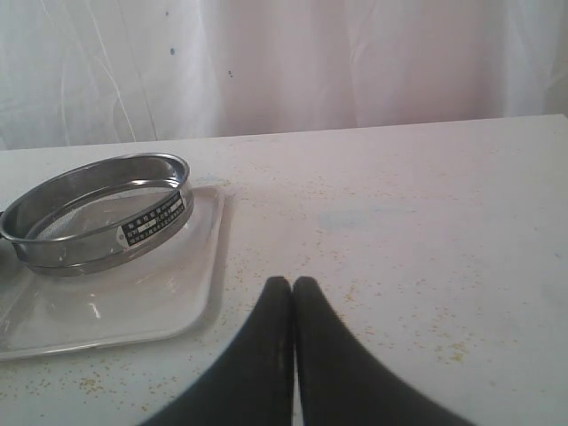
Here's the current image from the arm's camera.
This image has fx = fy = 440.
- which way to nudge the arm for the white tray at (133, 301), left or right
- left
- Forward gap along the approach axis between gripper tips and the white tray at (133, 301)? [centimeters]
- 25.5 centimeters
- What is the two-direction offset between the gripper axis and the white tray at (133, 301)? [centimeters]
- left 14.0 centimeters, down 16.5 centimeters
